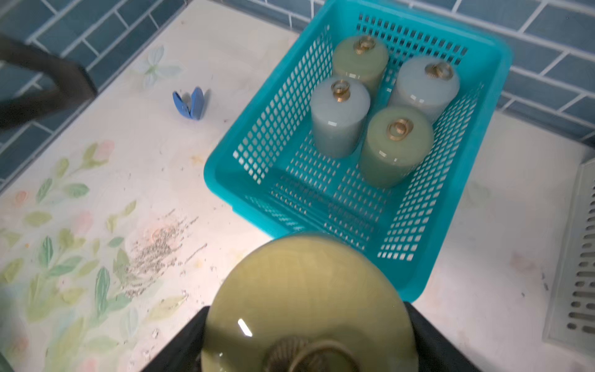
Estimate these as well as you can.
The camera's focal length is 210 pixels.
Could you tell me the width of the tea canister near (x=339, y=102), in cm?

7 cm

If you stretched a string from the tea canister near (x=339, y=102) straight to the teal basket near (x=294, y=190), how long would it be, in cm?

14 cm

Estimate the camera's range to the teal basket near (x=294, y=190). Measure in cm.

34 cm

